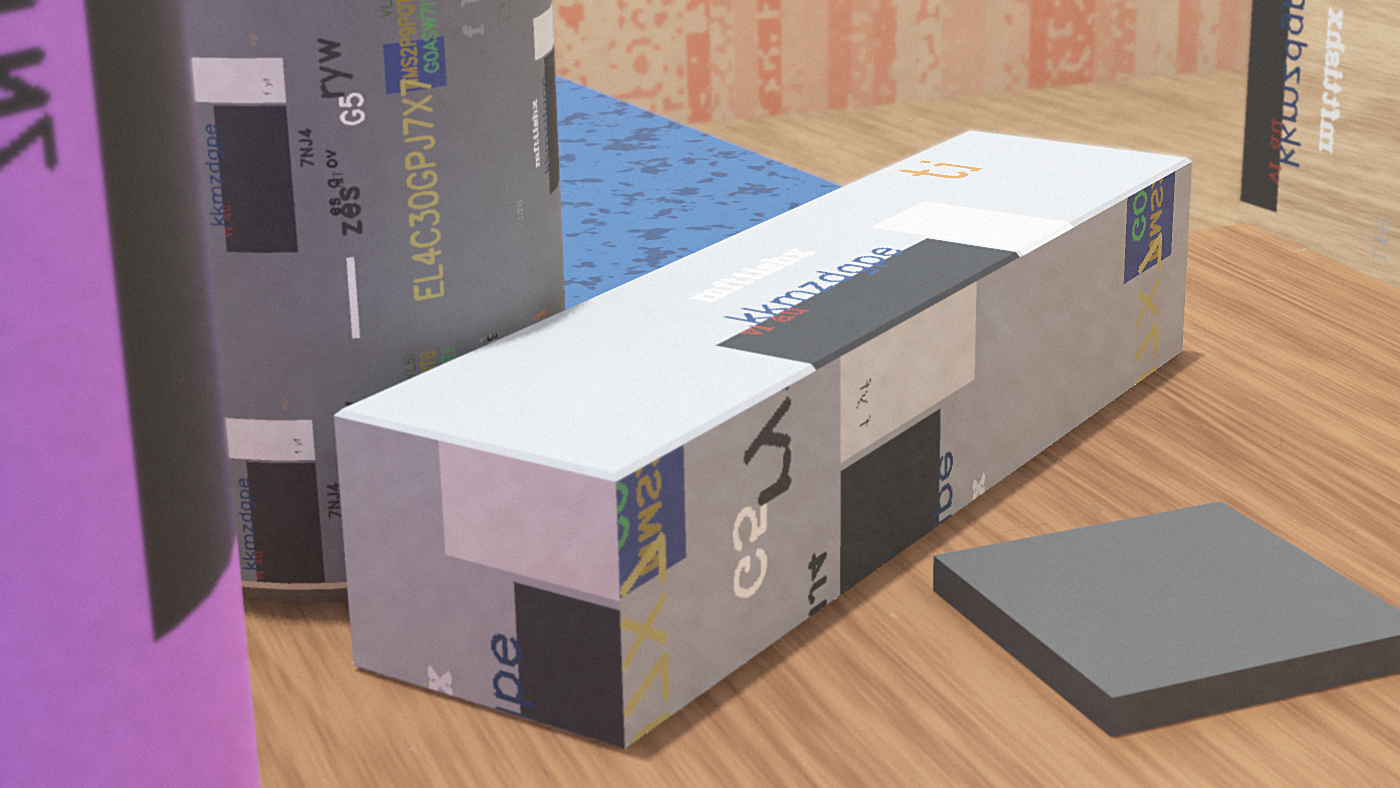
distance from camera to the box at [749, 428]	0.321 m.
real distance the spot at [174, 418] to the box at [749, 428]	0.134 m.
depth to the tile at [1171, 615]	0.331 m.
